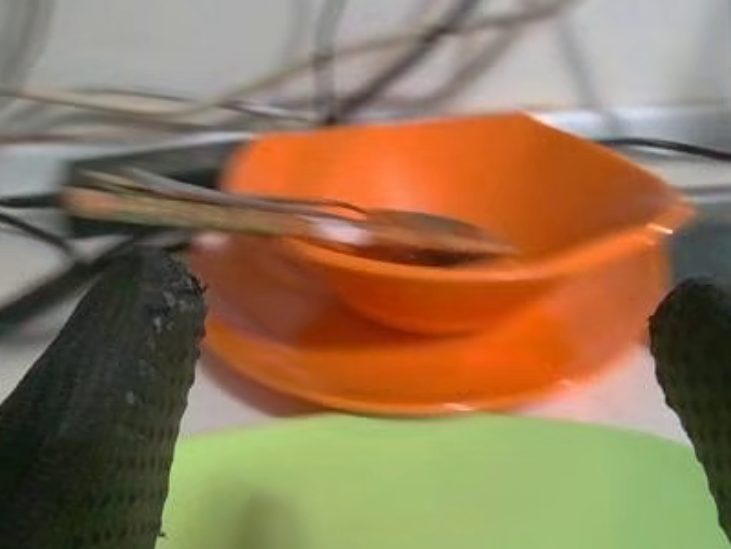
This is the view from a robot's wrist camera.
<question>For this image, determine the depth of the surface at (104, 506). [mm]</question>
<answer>Approximately 66 millimetres.</answer>
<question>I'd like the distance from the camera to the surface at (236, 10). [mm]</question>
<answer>Looks like 439 millimetres.</answer>
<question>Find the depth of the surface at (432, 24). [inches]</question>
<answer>Its depth is about 18.1 inches.</answer>
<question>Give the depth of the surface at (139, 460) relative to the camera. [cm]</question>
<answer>Close to 7.3 centimetres.</answer>
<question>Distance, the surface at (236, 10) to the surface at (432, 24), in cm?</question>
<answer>Best guess: 12.2 centimetres.</answer>
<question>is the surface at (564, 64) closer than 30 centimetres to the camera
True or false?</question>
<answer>False.</answer>
